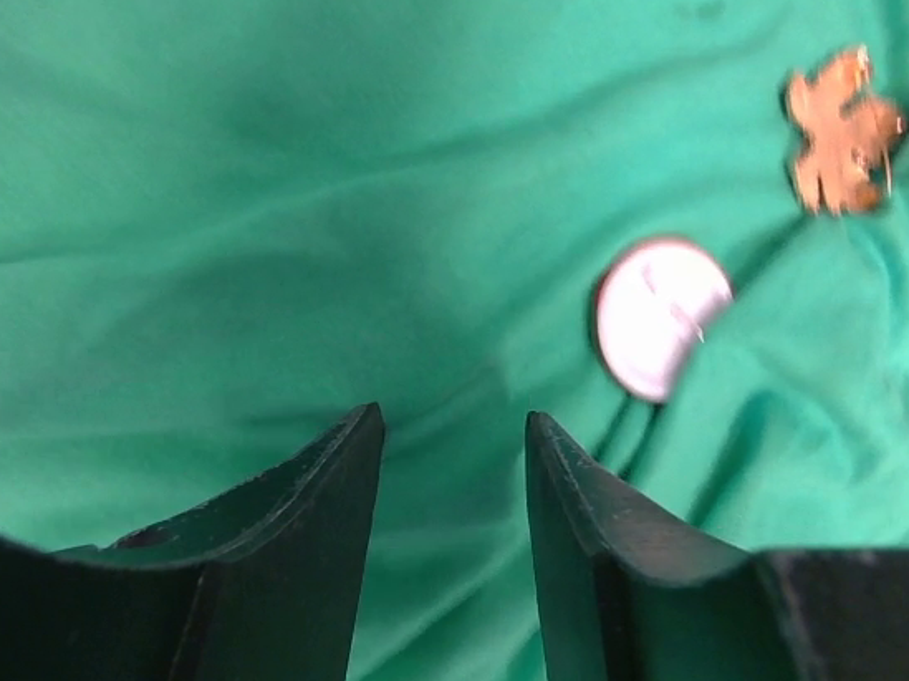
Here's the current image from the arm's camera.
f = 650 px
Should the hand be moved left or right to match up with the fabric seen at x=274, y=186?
Left

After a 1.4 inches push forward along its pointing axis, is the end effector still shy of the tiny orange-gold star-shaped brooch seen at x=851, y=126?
Yes

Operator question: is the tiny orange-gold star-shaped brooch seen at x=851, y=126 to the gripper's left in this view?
No

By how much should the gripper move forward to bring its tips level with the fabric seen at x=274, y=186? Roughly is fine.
0.03 metres

